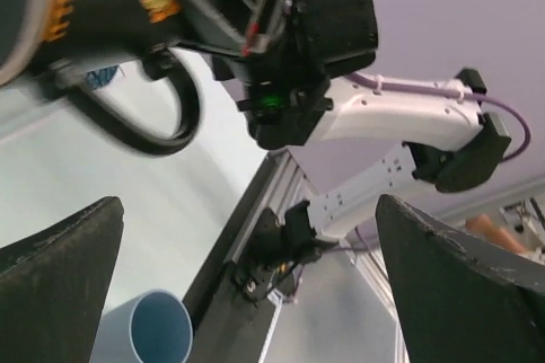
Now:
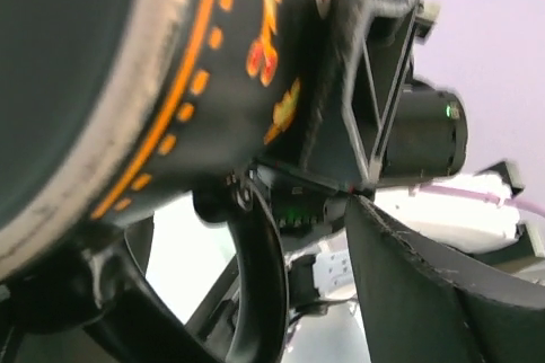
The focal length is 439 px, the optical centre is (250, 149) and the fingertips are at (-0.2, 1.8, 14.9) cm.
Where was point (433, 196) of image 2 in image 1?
[398, 94]
